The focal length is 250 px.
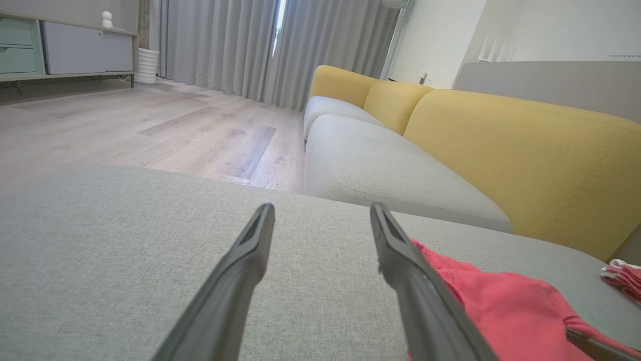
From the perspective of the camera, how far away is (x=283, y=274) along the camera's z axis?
0.759 ft

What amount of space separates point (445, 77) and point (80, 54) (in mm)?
2671

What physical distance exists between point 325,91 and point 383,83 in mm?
667

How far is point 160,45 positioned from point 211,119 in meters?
2.02

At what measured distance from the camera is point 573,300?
0.30 meters

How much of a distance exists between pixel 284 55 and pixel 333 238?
352.2cm

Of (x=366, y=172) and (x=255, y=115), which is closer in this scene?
(x=366, y=172)

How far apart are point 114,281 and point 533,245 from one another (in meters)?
0.64

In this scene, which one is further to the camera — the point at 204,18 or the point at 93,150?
the point at 204,18

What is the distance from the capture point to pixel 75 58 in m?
1.63

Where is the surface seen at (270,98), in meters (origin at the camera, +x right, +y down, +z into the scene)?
(-0.696, -1.319, 3.459)

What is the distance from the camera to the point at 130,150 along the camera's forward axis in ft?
3.91

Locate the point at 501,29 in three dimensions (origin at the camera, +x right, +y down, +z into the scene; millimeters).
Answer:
(1208, -1074, 1555)

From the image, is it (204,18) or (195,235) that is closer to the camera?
(195,235)

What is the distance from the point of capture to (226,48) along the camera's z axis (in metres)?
3.17

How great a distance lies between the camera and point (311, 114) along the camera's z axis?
1812 millimetres

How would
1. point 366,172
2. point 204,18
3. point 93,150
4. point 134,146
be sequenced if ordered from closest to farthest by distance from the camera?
point 366,172 → point 93,150 → point 134,146 → point 204,18

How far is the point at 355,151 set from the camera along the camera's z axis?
0.81m

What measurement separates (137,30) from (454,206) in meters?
3.40

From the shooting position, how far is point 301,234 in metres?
0.29

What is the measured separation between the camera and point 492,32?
1.57 m

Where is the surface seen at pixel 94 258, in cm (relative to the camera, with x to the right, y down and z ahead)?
(-19.0, 5.7, 19.9)

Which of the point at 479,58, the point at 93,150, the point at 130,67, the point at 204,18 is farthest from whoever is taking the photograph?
the point at 204,18
